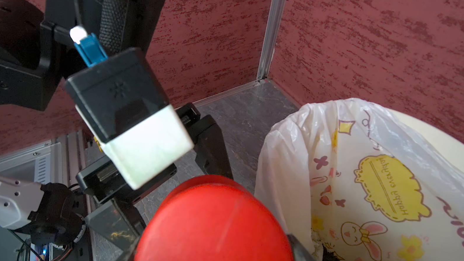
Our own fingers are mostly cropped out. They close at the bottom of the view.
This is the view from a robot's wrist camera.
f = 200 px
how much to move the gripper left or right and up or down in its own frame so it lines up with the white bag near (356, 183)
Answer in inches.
8.7 in to the right, 4.2 in down.
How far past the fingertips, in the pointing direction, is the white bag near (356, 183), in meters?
About 0.180 m.
